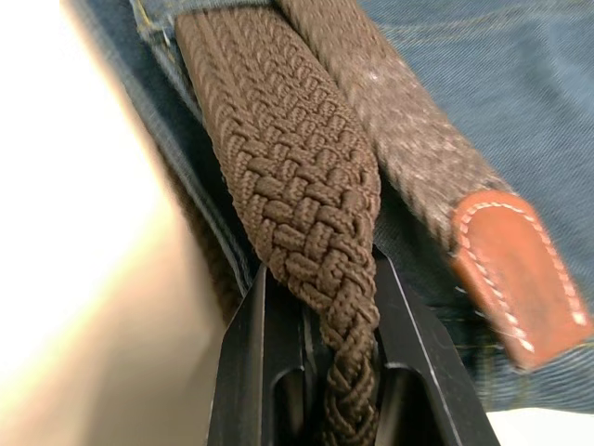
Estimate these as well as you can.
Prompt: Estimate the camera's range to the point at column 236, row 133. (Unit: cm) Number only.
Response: 7.6

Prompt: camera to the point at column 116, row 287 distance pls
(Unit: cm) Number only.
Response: 9.6

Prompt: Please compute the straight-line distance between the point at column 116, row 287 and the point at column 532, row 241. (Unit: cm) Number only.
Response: 10.1

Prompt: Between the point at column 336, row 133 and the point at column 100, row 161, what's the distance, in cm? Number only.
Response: 7.4

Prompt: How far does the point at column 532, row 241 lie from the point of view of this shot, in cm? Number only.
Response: 7.8

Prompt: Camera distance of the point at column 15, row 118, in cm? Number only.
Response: 11.0

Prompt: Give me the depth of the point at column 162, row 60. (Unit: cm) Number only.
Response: 10.5

